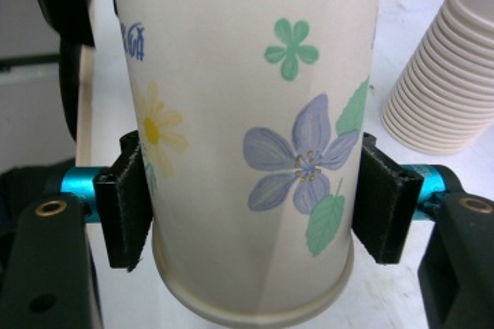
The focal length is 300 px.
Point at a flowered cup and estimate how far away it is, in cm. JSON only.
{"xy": [250, 69], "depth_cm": 5.7}
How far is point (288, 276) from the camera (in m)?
0.078
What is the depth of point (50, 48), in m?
1.418
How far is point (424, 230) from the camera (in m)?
0.197
